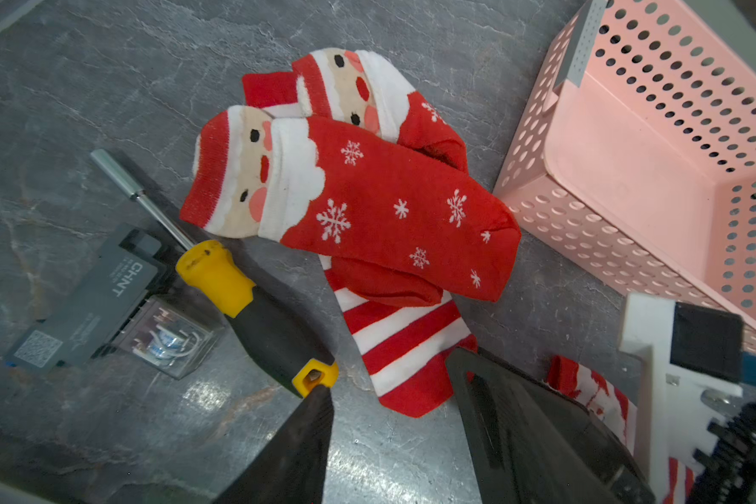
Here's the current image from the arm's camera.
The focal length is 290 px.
### So if the snowflake sock near <333, 201> were to go to where the red-and-white striped sock near <407, 339> is, what's that move in the camera's left/right, up/down and forward/back? A rough figure will do.
4 cm right, 9 cm down and 3 cm forward

### Would you say the tool handle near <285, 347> sits to the right of the claw?
Nope

### With the pink perforated basket near <660, 158> held still, would the gripper need to move right to line up with it?
Yep

### Is the red-and-white striped sock near <407, 339> down or up from the pink perforated basket near <660, 158>, going by the image?
Down

### Camera-relative depth: does the pink perforated basket near <660, 158> move closer or farther to get to the snowflake sock near <333, 201>?
Closer

### So to get the pink perforated basket near <660, 158> to the tool handle, are we moving it closer to the camera or farther from the camera?
Closer

### The snowflake sock near <333, 201> stays where it is. Does the tool handle need to move up or down in the image to get there?
Up

